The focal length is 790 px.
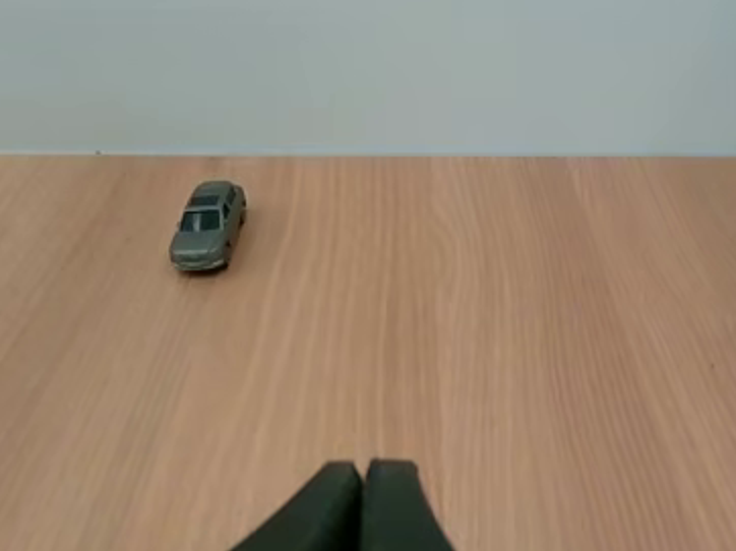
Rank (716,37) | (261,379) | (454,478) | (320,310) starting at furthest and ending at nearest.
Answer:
(716,37)
(320,310)
(261,379)
(454,478)

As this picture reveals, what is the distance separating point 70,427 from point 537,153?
0.307 metres

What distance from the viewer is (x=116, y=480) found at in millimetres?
285

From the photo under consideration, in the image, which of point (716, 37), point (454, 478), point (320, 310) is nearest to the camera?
point (454, 478)

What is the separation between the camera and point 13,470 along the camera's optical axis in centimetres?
29.1

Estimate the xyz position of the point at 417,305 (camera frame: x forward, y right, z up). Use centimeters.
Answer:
(36.0, 2.3, -1.4)

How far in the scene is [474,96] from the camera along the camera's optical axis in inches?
18.16

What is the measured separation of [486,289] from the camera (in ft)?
1.210

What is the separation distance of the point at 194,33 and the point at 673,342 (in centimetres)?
30.5

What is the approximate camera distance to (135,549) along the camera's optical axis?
0.261 meters

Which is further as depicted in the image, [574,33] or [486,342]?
[574,33]

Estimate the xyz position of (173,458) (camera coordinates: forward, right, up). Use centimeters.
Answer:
(29.2, -6.9, -6.6)

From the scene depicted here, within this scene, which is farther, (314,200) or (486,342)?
(314,200)

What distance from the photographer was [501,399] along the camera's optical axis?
1.010ft

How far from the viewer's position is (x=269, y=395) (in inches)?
12.47

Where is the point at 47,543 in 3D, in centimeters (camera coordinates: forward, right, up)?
(26.5, -10.2, -8.7)

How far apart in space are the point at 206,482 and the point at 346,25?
26.9 centimetres

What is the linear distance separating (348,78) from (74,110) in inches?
6.39

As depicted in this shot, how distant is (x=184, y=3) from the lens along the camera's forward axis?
17.30 inches

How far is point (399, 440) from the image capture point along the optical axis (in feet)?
0.962

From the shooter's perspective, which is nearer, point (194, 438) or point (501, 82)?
point (194, 438)

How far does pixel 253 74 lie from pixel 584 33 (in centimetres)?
19.1
